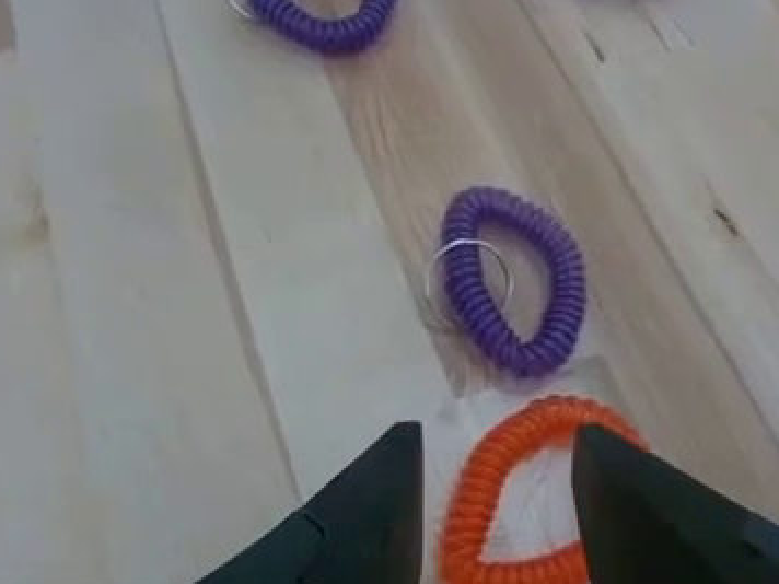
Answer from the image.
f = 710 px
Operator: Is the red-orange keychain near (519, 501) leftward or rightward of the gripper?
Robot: right
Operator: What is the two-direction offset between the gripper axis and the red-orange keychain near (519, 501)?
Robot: Right 1.0cm and down 4.3cm.
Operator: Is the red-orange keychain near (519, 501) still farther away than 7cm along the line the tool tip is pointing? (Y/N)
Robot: N.
